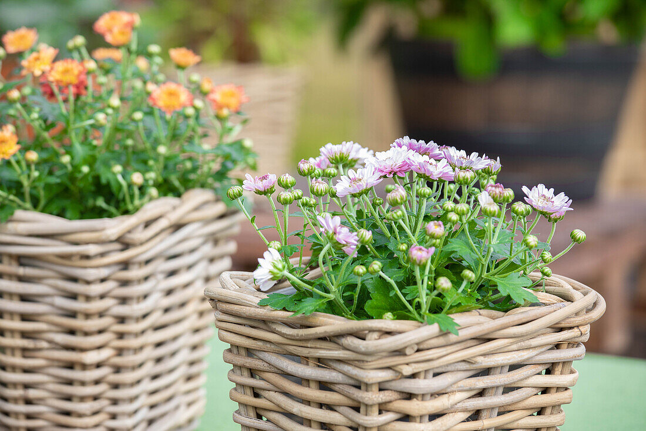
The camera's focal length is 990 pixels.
Operator: How far does the camera sit from the wicker basket at (402, 366)? I need it in cm.
Robot: 54.7 cm
Operator: From the chrysanthemum plant at (404, 235), how far is the surface at (71, 330)? I need it in cm.
Robot: 28.3 cm
Operator: So how far away from us is the green leaf at (515, 287) in this picture? I need it in cm.
Robot: 57.6 cm
Operator: What distance separates the pink chrysanthemum flower at (419, 147) from the camera? I need it in cm.
Robot: 62.2 cm
Operator: What's the camera's distance to the chrysanthemum plant at (404, 235)? I need it in cm.
Robot: 63.1 cm
Operator: Find the depth of the orange chrysanthemum flower at (170, 97). I need it in cm.
Robot: 79.3 cm
Operator: What's the as-the-crow-flies distance from the orange chrysanthemum flower at (170, 97) to the green leaf at (515, 287)? I need it in cm.
Robot: 34.7 cm
Operator: For the log: distance between the surface at (131, 266) and the wicker basket at (402, 366)? I need it in cm.
Robot: 27.9 cm
